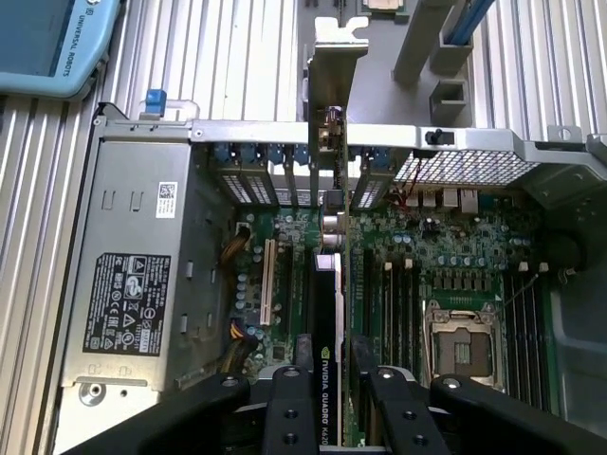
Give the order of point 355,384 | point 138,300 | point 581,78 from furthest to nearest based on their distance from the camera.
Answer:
1. point 581,78
2. point 138,300
3. point 355,384

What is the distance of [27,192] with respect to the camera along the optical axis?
1.409 feet

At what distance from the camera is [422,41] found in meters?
0.377

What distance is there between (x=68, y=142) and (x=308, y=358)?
442mm

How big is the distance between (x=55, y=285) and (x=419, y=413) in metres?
0.436

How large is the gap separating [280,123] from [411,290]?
22.1 centimetres

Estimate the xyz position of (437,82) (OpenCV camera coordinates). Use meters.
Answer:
(0.159, -0.177, 0.444)

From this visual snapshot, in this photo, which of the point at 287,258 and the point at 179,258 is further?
the point at 287,258

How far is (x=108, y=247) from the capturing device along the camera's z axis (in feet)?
0.817

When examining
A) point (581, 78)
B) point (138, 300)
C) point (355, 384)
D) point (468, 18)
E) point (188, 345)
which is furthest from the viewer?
point (581, 78)

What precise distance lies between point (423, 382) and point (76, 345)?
30.0 cm

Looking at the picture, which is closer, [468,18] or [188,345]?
[188,345]

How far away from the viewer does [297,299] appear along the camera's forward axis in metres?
0.383

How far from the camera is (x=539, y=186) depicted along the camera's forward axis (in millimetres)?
334

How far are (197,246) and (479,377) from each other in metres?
0.293

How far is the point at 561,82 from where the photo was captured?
1.469ft

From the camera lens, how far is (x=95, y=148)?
26.1 centimetres

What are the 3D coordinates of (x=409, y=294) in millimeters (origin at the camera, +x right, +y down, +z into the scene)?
(107, 64, 380)

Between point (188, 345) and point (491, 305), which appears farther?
point (491, 305)

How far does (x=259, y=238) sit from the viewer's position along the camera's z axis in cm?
39.5

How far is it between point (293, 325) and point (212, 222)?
0.133 m

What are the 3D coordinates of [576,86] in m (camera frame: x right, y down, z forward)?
(0.327, -0.174, 0.446)

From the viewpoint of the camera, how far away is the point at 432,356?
1.203ft
